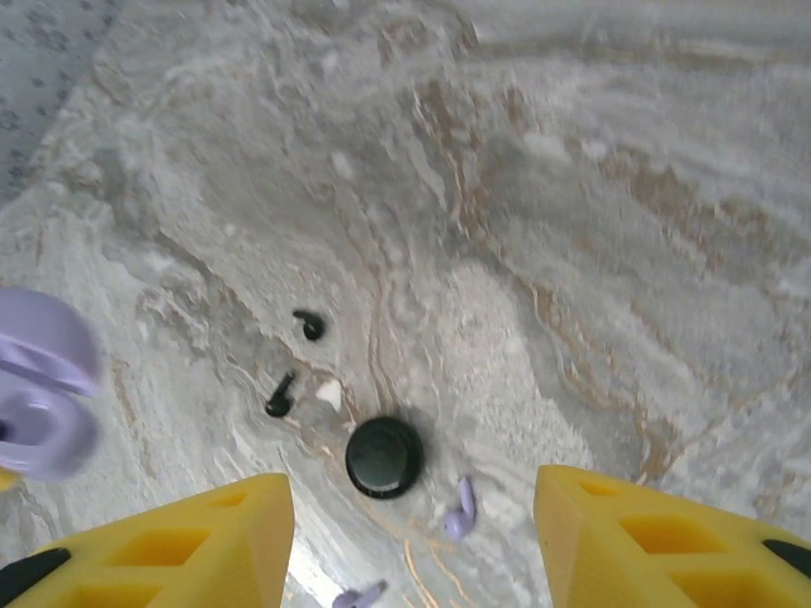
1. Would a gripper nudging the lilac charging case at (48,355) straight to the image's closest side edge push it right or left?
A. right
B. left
B
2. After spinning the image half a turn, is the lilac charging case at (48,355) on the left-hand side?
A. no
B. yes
A
